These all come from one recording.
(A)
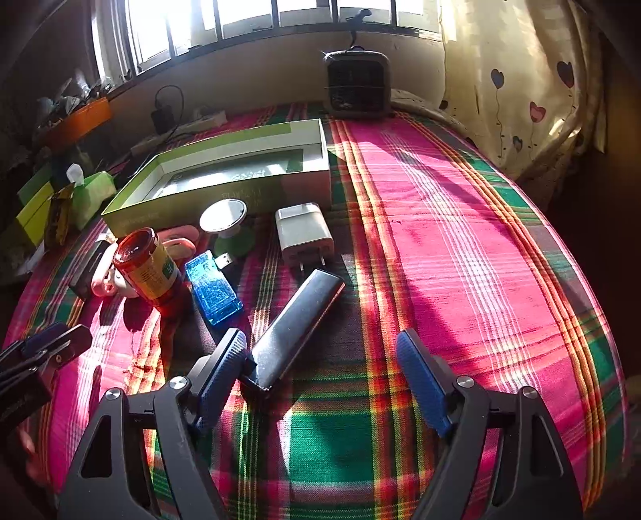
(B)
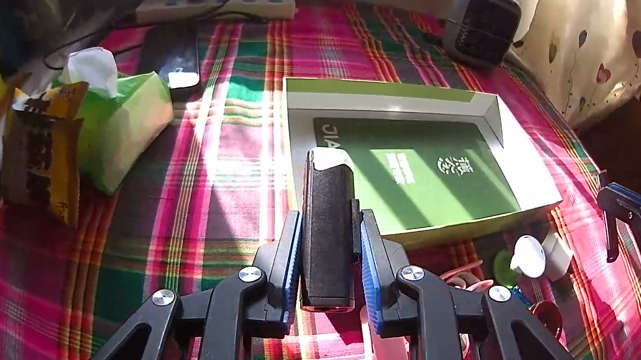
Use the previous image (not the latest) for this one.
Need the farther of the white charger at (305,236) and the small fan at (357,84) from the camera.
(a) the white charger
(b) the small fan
b
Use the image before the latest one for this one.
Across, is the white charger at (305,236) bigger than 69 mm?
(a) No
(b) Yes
a
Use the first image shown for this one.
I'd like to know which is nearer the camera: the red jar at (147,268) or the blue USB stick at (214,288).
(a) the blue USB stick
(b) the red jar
b
